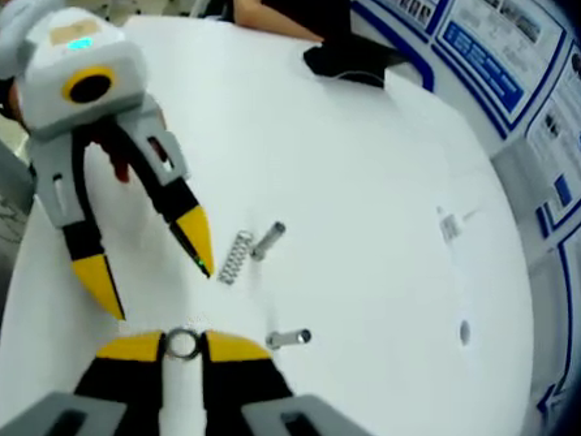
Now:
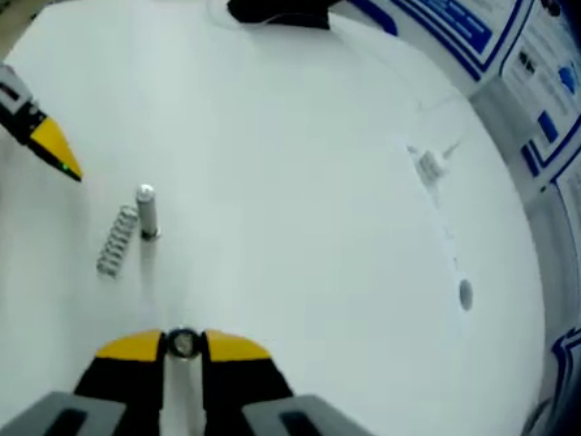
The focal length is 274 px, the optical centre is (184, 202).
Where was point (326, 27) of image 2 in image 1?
[382, 87]
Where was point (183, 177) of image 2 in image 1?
[278, 213]
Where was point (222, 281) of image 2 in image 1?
[303, 297]
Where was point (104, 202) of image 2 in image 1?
[218, 224]
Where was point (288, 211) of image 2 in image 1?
[349, 250]
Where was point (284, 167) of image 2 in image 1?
[349, 215]
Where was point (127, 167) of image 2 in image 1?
[235, 197]
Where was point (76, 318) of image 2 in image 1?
[191, 317]
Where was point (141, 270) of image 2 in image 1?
[247, 282]
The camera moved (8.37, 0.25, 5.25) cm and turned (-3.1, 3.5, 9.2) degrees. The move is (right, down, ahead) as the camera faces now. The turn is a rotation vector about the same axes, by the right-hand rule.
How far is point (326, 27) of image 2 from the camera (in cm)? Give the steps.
In image 1: (382, 87)
Lens distortion: too large to triangulate
Depth ≈ 44.0 cm
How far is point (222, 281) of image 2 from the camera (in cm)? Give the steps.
In image 1: (303, 297)
Lens distortion: too large to triangulate
Depth ≈ 19.3 cm
